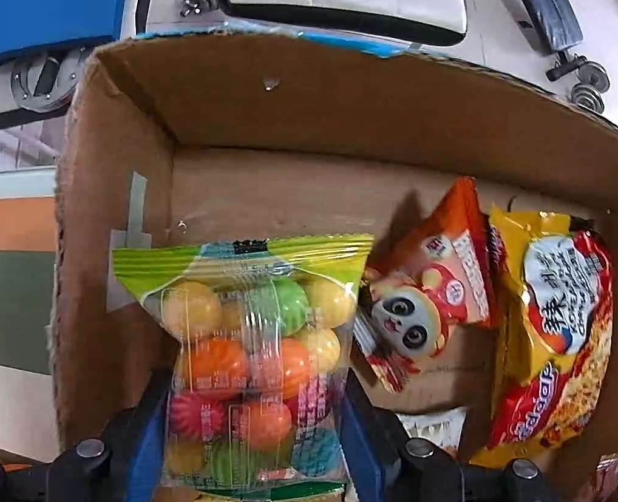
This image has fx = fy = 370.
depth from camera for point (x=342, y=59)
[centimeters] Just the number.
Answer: 9.5
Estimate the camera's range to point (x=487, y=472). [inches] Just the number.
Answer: 2.8
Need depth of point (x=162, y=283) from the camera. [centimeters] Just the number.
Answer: 9.8
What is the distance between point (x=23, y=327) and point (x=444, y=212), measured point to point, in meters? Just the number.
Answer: 0.254
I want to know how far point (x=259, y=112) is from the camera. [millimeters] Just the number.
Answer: 138
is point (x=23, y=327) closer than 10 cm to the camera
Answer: no
